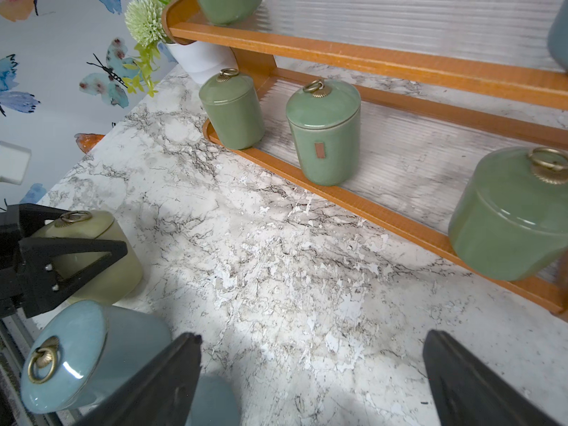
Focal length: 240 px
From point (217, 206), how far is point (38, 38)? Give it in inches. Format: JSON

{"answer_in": 20.3}

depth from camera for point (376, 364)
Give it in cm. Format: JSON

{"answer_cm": 21.3}

